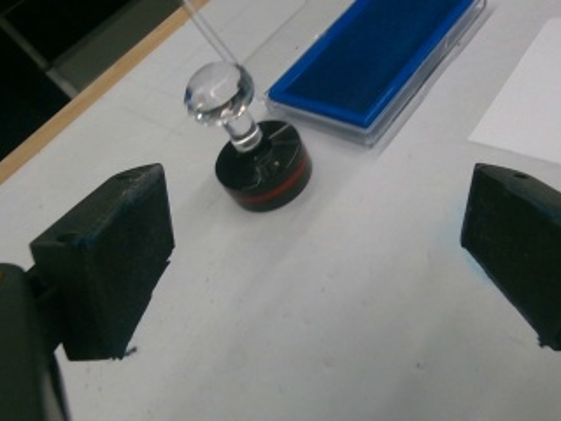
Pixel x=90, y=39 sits 154.5 centimeters from the camera.
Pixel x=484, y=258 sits 9.2 centimeters from the camera.
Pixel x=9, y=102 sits 146.4 centimeters from the camera.
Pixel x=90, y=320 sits 7.1 centimeters from the camera.
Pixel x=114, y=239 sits 7.6 centimeters from the camera.
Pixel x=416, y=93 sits 22.5 centimeters from the camera.
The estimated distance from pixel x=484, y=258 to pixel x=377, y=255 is 8.5 centimeters.
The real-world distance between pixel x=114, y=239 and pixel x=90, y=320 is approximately 1.5 centimeters.
